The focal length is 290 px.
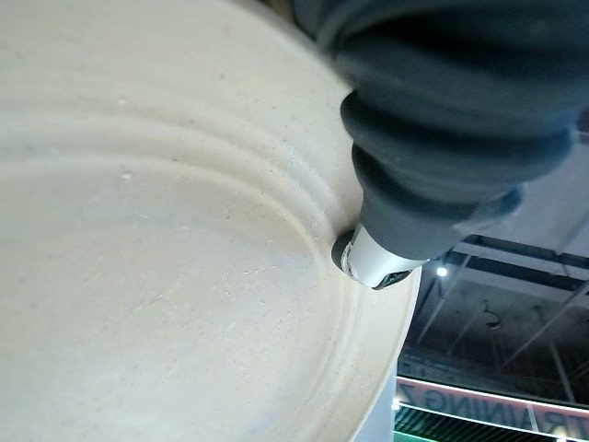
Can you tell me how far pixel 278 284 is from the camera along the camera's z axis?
0.469 feet

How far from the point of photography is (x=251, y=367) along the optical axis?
165 millimetres

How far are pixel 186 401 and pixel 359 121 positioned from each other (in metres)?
0.17

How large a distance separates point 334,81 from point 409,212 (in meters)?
0.05

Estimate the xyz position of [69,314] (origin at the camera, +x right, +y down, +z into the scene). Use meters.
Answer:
(-0.093, 0.031, 0.116)

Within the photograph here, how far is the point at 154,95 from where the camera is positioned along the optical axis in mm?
95

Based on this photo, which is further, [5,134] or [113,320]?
[113,320]

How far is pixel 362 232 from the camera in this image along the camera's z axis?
0.10m

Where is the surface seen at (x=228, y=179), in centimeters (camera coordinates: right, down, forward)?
(-3.0, -2.4, 11.8)

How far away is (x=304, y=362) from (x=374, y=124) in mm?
144

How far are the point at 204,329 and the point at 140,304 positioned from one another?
3.1cm

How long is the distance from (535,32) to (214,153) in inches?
3.77

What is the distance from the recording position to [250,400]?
0.17 meters

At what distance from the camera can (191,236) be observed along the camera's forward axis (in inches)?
4.93

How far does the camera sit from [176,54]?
0.291 feet

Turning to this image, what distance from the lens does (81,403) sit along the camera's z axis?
0.14 meters

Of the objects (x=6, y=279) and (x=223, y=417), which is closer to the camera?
(x=6, y=279)

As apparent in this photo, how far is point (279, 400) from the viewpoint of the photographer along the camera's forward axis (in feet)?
0.58

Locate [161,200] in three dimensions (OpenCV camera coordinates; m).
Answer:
(-0.056, -0.015, 0.116)

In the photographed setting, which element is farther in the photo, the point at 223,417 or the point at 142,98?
the point at 223,417
